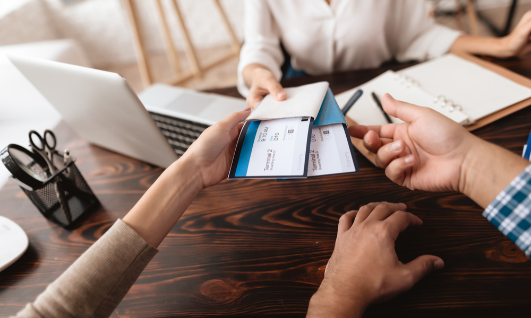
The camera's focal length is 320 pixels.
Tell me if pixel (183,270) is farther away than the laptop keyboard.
No
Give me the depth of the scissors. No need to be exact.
Approx. 42 cm
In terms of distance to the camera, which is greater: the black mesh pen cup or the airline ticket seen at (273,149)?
The black mesh pen cup
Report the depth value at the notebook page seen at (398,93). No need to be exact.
Approx. 47 cm
